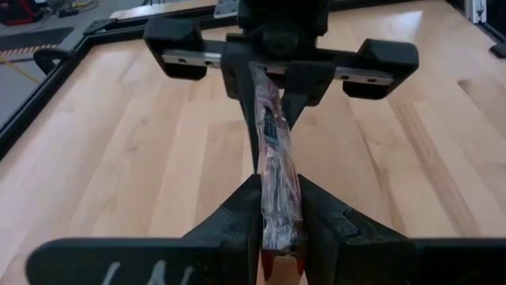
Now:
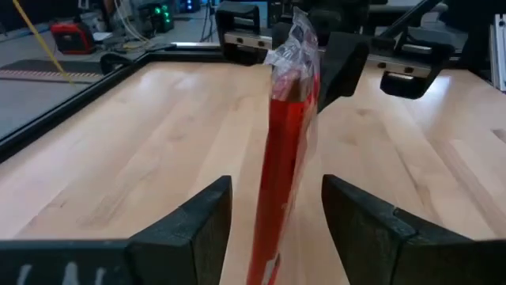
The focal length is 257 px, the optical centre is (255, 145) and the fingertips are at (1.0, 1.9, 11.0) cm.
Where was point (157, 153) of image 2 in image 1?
[115, 172]
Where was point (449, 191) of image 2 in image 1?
[407, 171]
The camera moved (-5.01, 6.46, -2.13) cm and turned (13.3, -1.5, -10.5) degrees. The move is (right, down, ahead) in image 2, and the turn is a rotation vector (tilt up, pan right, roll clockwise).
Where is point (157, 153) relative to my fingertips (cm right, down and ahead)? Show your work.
Match in image 1: (115, 172)
Lens distortion: small
Without the rotation = (115, 172) rotated by (-13.3, 1.5, 10.5) degrees = (110, 207)
Shift in y = 207 - 153 = 54 px
Pixels from centre = 207 - 145 = 62 px
Depth = (focal length · move down - pixels from centre · move ahead) / shift = (257 · 6.46 - 62 · (-2.13)) / 54 = (1660.22 - (-132.06)) / 54 = 1792.28 / 54 = 33.2 cm
Right of the camera = (x - centre x) · depth / focal length = (157 - 255) · 33.2 / 257 = -12.7 cm
Down from the camera = (y - centre y) · depth / focal length = (153 - 145) · 33.2 / 257 = 1.0 cm
Offset = (right, down, depth) - fingertips = (-12.7, 1.0, 33.2) - (1.0, 1.9, 11.0) = (-13.7, -0.9, 22.2) cm
Between the fingers? no
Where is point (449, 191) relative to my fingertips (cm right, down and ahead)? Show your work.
Match in image 1: (407, 171)
Lens distortion: small
Without the rotation = (407, 171) rotated by (-13.3, 1.5, 10.5) degrees = (413, 266)
Shift in y = 266 - 191 = 75 px
Pixels from centre = 266 - 145 = 121 px
Depth = (focal length · move down - pixels from centre · move ahead) / shift = (257 · 6.46 - 121 · (-2.13)) / 75 = (1660.22 - (-257.73)) / 75 = 1917.95 / 75 = 25.6 cm
Right of the camera ≈ 19.6 cm
Down from the camera ≈ 4.7 cm
Offset = (right, down, depth) - fingertips = (19.6, 4.7, 25.6) - (1.0, 1.9, 11.0) = (18.6, 2.8, 14.6) cm
Between the fingers? no
